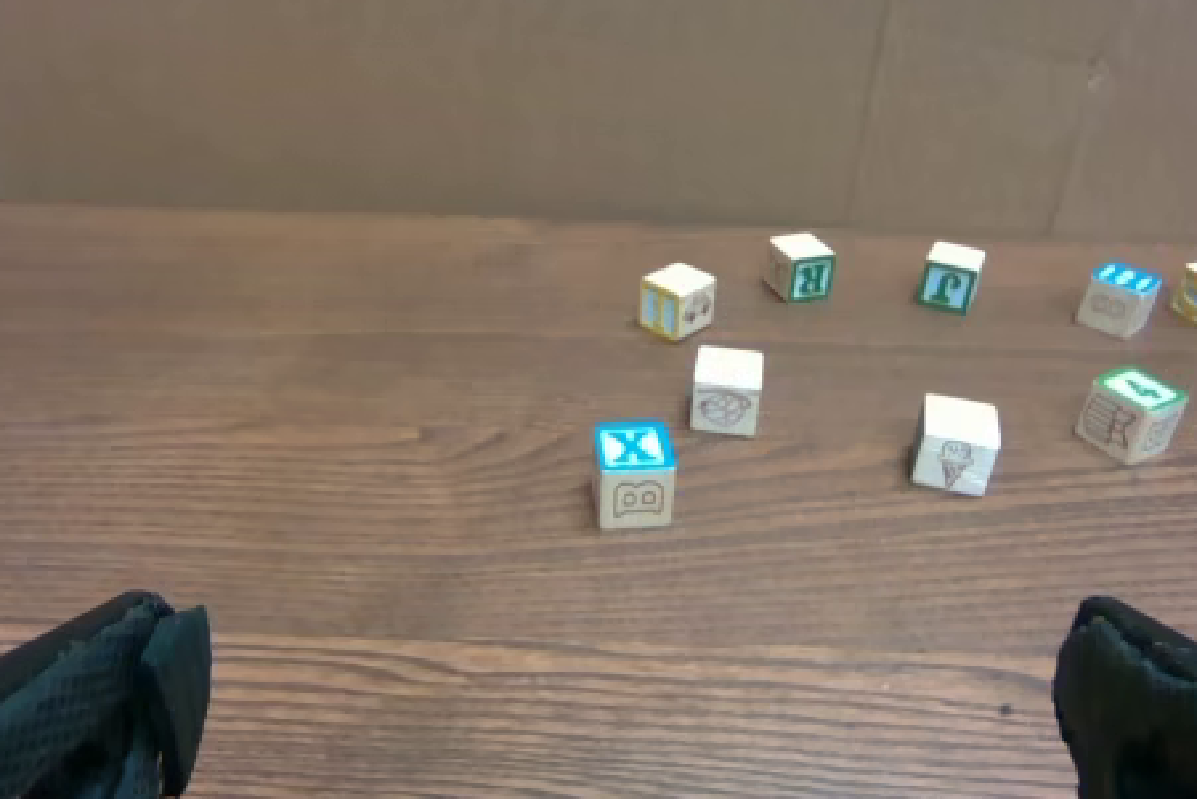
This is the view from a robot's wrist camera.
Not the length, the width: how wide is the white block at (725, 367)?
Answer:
Around 3.1 centimetres.
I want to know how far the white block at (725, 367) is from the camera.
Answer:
Around 39.8 centimetres.
